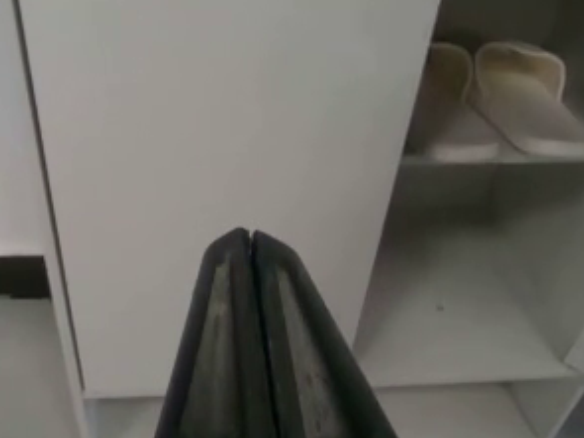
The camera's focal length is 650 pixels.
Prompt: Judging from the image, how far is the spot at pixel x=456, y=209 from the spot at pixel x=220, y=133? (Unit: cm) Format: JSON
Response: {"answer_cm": 56.5}

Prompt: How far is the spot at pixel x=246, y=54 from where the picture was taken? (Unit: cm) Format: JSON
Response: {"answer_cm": 43.3}

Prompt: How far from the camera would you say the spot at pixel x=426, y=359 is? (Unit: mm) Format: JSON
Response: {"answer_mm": 738}

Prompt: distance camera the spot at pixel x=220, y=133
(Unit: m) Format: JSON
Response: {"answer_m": 0.463}

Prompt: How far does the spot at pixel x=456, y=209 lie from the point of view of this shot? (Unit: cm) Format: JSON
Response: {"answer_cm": 95.3}

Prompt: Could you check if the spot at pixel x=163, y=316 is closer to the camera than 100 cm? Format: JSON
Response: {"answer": true}

